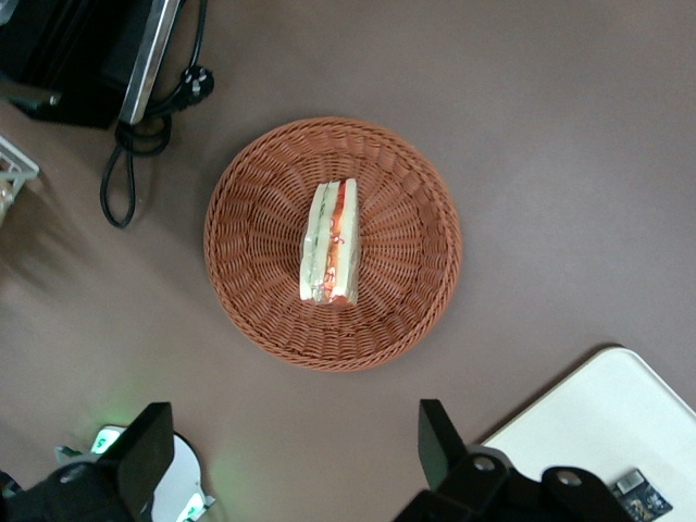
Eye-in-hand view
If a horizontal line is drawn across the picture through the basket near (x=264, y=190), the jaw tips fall below it.
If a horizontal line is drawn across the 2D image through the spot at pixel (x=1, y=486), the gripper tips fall above it.
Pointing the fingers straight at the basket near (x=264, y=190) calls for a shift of 0.09 meters to the left and 0.08 meters up.
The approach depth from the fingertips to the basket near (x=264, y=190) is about 0.37 meters.
